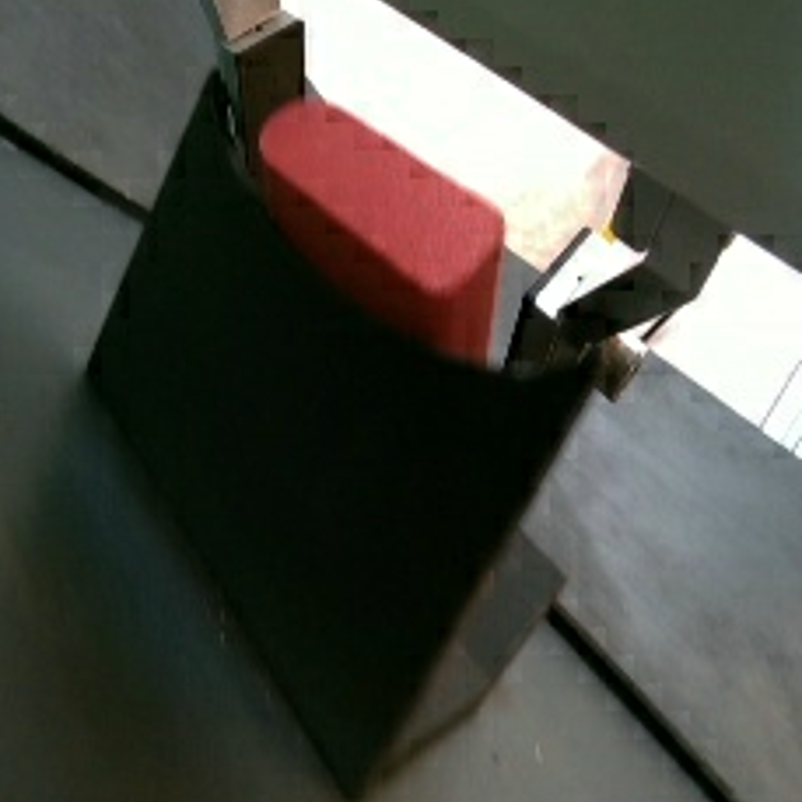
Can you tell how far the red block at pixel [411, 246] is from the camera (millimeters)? about 109 mm
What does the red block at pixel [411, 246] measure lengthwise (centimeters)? about 6.0 cm
